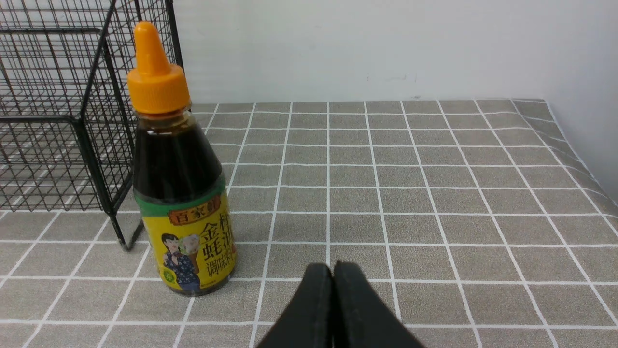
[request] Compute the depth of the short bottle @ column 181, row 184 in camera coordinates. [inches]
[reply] 10.3 inches.
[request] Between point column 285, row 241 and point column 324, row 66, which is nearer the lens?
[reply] Point column 285, row 241.
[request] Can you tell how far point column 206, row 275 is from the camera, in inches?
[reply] 12.1 inches.
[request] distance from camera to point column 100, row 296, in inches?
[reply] 12.6 inches.
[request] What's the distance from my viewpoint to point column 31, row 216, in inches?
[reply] 15.9 inches.
